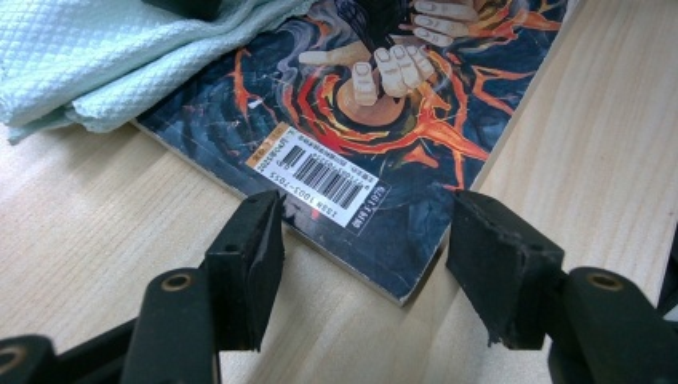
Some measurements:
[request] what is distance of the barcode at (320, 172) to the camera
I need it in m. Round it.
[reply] roughly 0.11 meters
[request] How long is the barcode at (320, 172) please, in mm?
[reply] roughly 39 millimeters
